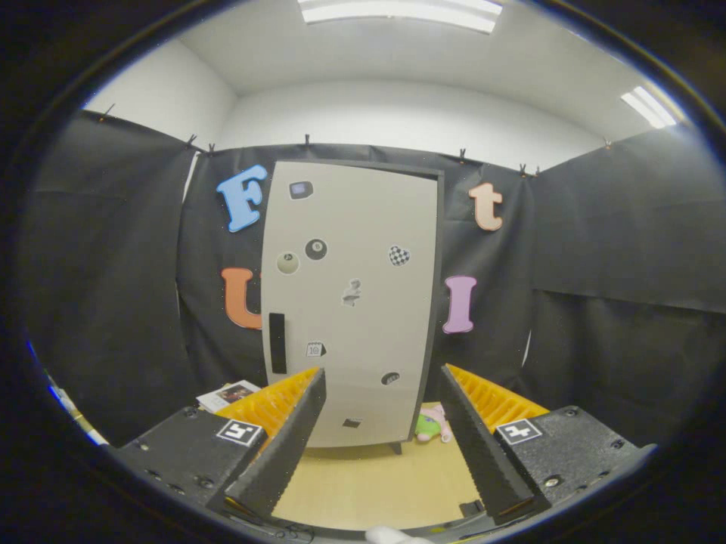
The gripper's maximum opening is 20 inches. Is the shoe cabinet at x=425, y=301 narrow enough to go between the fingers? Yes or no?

yes

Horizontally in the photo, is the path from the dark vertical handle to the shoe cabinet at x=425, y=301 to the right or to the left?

right

